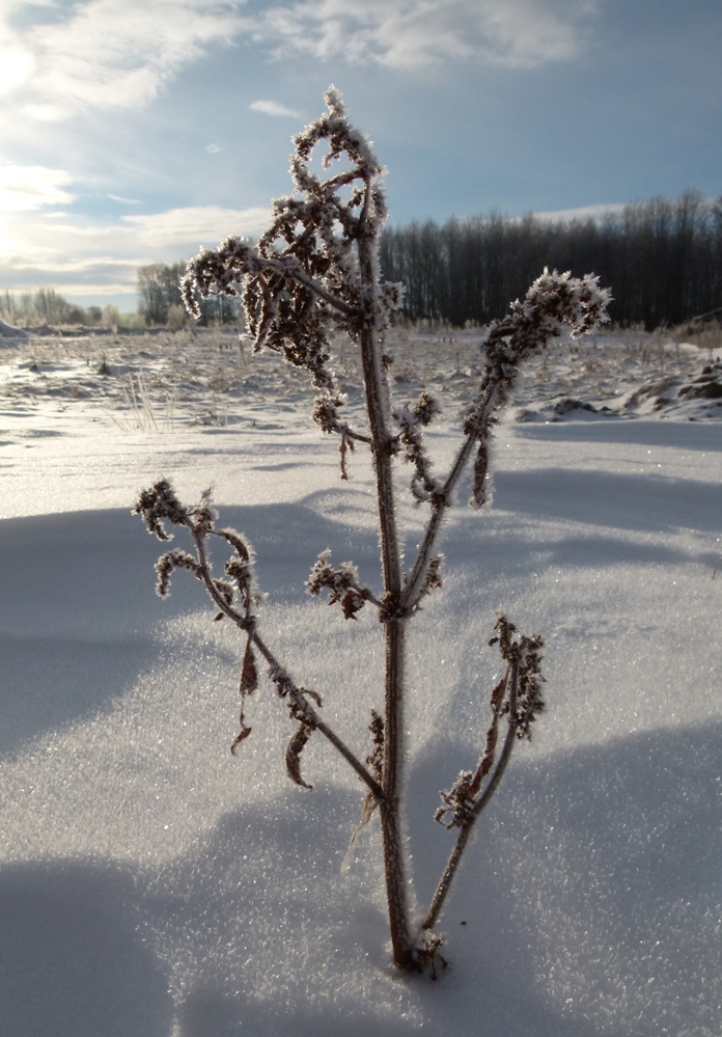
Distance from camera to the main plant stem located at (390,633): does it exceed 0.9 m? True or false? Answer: False.
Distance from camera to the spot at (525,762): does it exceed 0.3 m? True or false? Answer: True.
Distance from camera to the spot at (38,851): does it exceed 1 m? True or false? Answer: False.
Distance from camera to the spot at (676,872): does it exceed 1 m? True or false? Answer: False.
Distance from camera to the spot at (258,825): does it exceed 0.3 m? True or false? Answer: True.
